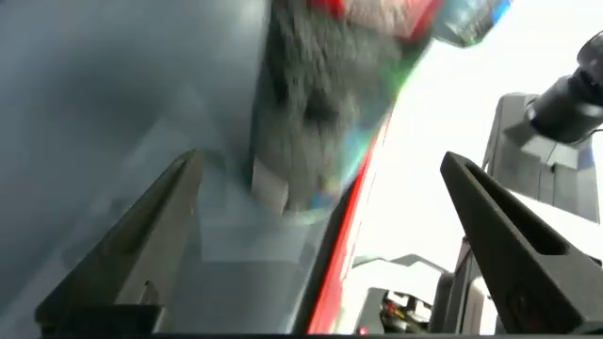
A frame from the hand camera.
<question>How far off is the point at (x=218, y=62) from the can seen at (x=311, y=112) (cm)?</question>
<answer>15.8 cm.</answer>
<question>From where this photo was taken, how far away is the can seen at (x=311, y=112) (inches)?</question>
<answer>4.5 in.</answer>
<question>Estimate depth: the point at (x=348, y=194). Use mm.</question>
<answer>211 mm.</answer>
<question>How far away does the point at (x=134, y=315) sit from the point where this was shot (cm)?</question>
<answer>6.1 cm.</answer>
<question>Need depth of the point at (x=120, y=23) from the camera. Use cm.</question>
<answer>24.5 cm.</answer>
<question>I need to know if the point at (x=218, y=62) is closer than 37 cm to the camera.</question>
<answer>Yep.</answer>
